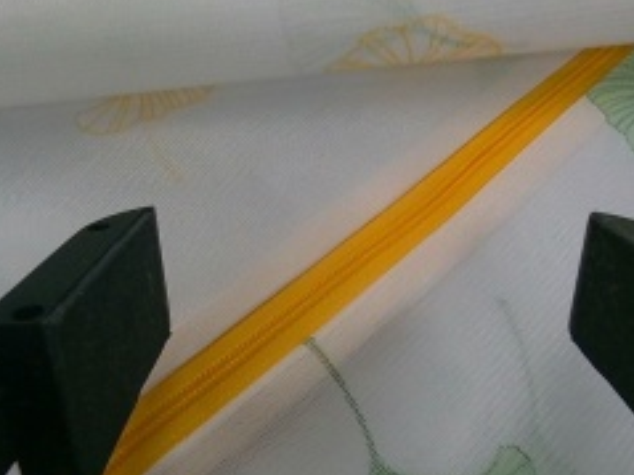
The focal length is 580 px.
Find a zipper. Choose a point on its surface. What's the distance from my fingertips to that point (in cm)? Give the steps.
Where the fingertips would meet: at (383, 270), depth ≈ 11.2 cm
Zipper: at (176, 407), depth ≈ 11.7 cm
Forward = object depth − fingertip depth = 11.7 − 11.2 = 0.5 cm
Right of the fingertips ≈ -4.2 cm
Down from the fingertips ≈ 2.8 cm
Straight-line distance = √(forward² + right² + down²) = √(0.5² + (-4.2)² + 2.8²) = 5.1 cm
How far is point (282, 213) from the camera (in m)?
0.139
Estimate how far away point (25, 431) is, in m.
0.070
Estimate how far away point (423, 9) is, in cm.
13.9
